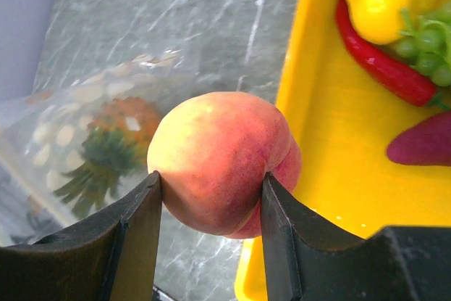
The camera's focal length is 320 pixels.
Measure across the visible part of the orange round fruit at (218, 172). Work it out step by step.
True size ≈ 6.7 cm
Edges: (191, 228), (257, 96)
Apparent size = sqrt((257 - 191)^2 + (228 - 96)^2) = 148 px
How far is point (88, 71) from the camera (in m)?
0.58
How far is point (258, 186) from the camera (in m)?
0.14
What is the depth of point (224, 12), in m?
0.44
